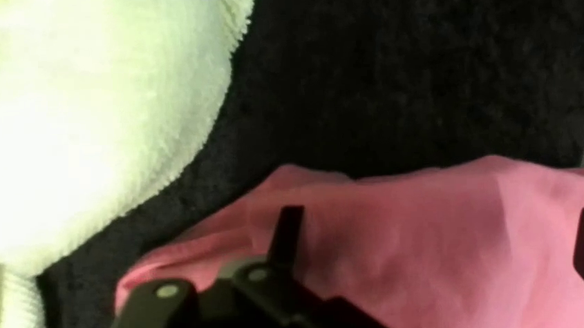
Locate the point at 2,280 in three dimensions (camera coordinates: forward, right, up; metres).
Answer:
(0.185, -0.097, -0.040)

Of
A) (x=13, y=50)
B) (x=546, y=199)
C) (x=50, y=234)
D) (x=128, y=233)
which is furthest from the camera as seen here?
(x=128, y=233)

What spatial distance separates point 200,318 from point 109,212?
0.168ft

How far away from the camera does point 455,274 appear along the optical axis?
167mm

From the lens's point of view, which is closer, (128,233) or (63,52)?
(63,52)

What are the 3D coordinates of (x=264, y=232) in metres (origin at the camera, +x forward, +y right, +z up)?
(0.175, -0.009, -0.023)

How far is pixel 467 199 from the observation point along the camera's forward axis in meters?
0.172

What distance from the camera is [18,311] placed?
189mm

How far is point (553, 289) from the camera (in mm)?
187

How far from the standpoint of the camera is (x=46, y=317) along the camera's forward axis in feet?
0.696

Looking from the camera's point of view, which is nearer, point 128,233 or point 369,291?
point 369,291

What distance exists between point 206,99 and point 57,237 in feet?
0.180

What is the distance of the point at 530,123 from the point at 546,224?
0.049 meters

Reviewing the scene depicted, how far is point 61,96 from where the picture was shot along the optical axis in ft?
0.414

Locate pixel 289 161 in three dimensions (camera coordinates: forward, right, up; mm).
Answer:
(201, 0, 1)

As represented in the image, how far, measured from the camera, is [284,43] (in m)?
0.183

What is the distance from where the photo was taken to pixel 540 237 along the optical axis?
0.591ft

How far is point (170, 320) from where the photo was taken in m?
0.102

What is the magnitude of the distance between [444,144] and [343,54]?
5.9cm

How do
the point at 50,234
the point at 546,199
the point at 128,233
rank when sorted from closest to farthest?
the point at 50,234
the point at 546,199
the point at 128,233

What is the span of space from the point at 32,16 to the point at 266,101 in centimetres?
8.8

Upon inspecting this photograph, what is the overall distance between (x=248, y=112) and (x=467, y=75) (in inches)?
3.46

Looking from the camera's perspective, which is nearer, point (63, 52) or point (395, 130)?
point (63, 52)
